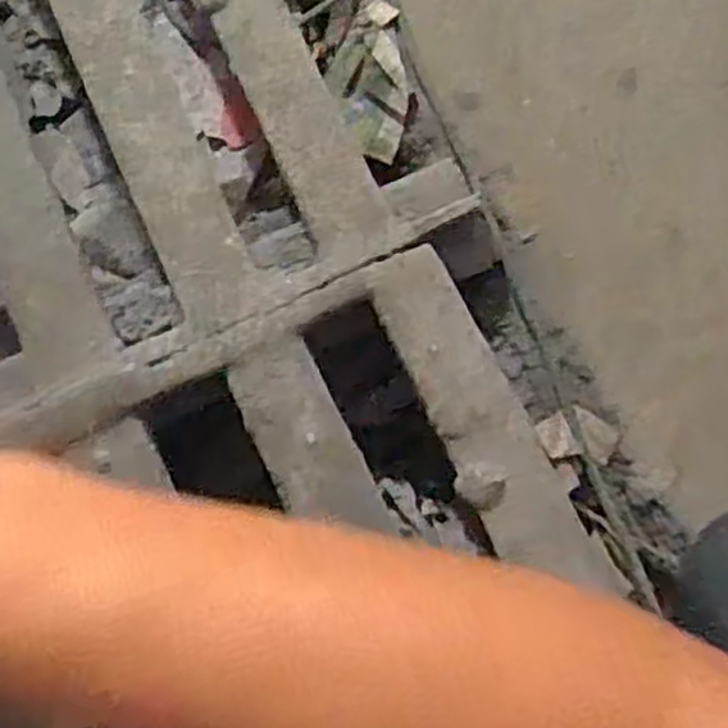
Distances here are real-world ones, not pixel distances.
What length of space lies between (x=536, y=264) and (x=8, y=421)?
0.435 metres

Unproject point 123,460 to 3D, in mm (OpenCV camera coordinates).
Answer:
(-181, 69, 674)

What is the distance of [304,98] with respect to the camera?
0.698 meters

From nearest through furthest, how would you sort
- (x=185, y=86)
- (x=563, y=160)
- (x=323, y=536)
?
(x=323, y=536)
(x=563, y=160)
(x=185, y=86)

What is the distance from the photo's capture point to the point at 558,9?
2.483 feet

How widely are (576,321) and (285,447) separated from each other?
0.260 meters

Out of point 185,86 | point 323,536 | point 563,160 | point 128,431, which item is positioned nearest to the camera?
point 323,536

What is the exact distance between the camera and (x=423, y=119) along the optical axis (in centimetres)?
75.9

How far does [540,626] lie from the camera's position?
0.243 metres

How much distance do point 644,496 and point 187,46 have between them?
60.5cm

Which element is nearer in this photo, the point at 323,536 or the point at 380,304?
the point at 323,536

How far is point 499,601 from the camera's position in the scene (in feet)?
0.802

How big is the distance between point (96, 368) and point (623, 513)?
0.426 metres

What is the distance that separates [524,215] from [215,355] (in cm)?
28.4

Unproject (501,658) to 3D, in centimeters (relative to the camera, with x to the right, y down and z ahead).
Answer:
(3.4, 7.1, 23.6)

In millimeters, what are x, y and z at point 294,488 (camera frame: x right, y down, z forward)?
(-52, 87, 668)

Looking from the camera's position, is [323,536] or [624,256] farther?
[624,256]

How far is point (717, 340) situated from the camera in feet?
2.360

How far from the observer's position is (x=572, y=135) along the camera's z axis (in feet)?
2.452

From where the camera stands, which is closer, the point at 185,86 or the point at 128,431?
the point at 128,431

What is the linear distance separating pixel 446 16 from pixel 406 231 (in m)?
0.221

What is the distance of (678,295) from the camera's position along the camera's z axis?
2.389 feet

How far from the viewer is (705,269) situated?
73.8 cm
